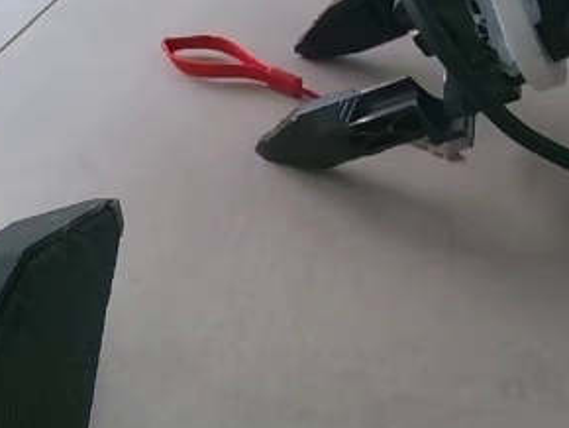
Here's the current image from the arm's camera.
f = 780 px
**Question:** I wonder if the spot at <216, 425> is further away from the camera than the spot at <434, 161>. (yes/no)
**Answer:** No

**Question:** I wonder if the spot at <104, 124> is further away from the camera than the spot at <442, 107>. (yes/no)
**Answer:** Yes

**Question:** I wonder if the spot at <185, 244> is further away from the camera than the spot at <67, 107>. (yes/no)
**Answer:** No

